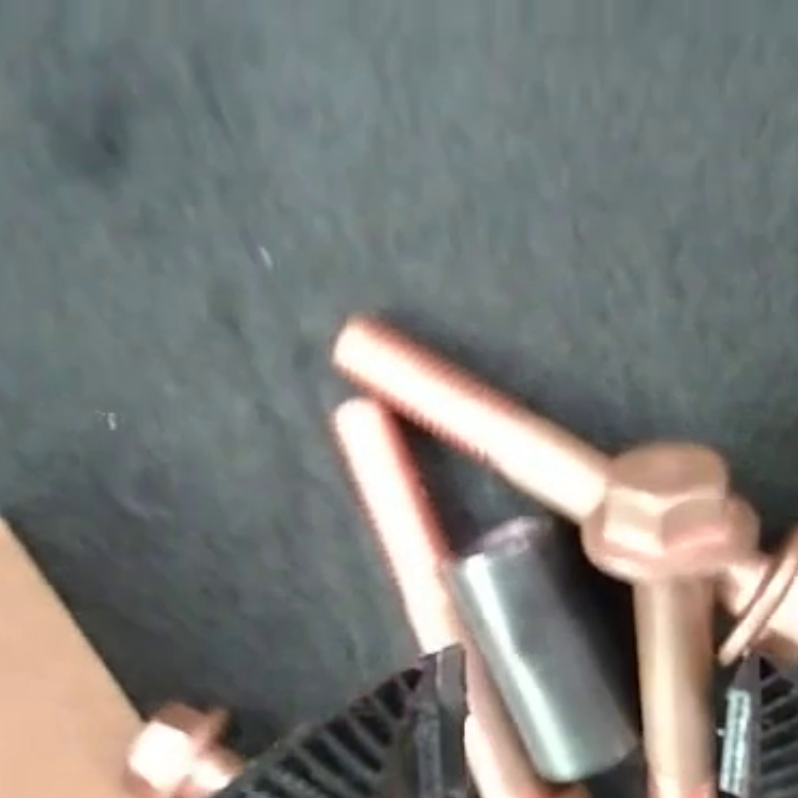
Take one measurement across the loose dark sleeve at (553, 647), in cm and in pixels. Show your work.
True span ≈ 1.9 cm
Edge pixels: (491, 676), (604, 624)
Span in pixels = √((604 − 491)² + (676 − 624)²) = 124 px
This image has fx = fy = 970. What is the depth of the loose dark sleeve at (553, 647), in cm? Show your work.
Distance = focal length × true span / span in pixels = 970 × 1.9 / 124 = 14.9 cm
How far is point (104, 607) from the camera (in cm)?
19.2
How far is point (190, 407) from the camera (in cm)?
16.8
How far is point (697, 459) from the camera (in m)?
0.133
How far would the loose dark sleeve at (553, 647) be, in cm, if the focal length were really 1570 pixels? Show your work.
Distance = focal length × true span / span in pixels = 1570 × 1.9 / 124 = 24.1 cm
